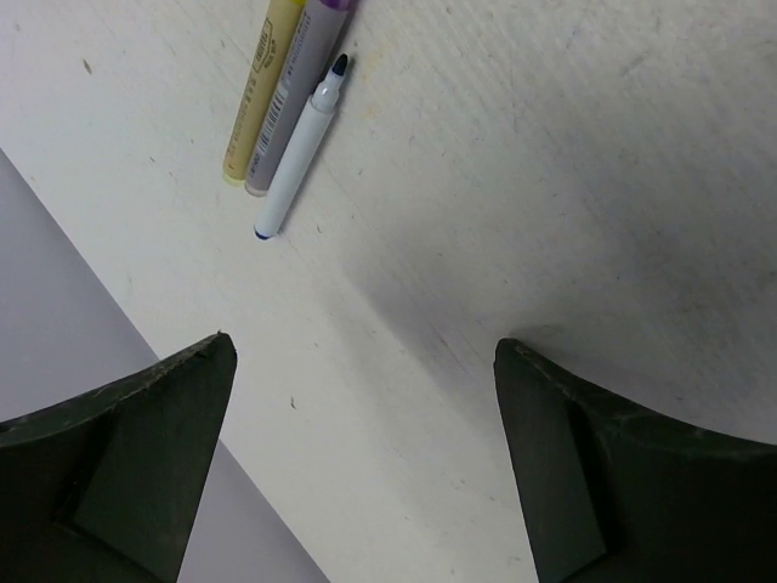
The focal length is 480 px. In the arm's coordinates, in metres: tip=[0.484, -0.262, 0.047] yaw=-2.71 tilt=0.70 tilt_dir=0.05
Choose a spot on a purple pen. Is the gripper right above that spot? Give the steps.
Purple pen: pixel (322, 21)
Where the gripper would land: (417, 303)
Gap right in the picture ≈ -0.028 m
Gap up in the picture ≈ 0.087 m
Picture right, in the arm's axes = (cos(yaw), sin(yaw)) = (cos(-2.71), sin(-2.71)) = (-0.908, -0.418)
Picture up, in the arm's axes = (-sin(yaw), cos(yaw)) = (0.418, -0.908)
Move = gap right × picture right + gap up × picture up = -0.028 × (-0.908, -0.418) + 0.087 × (0.418, -0.908) = (0.062, -0.067) m
Target = tip + move = (0.484, -0.262) + (0.062, -0.067) = (0.546, -0.329) m
Distance to move = √(0.062² + (-0.067)²) = 0.091 m
Lined up (within 0.02 m)? 0.091 ≥ 0.02, so no
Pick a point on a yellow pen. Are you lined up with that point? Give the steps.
Yellow pen: pixel (251, 118)
Where the gripper would land: (417, 303)
Gap right in the picture ≈ -0.065 m
Gap up in the picture ≈ 0.055 m
Picture right, in the arm's axes = (cos(yaw), sin(yaw)) = (cos(-2.71), sin(-2.71)) = (-0.908, -0.418)
Picture up, in the arm's axes = (-sin(yaw), cos(yaw)) = (0.418, -0.908)
Move = gap right × picture right + gap up × picture up = -0.065 × (-0.908, -0.418) + 0.055 × (0.418, -0.908) = (0.082, -0.023) m
Target = tip + move = (0.484, -0.262) + (0.082, -0.023) = (0.566, -0.285) m
Distance to move = √(0.082² + (-0.023)²) = 0.085 m
Lined up (within 0.02 m)? 0.085 ≥ 0.02, so no
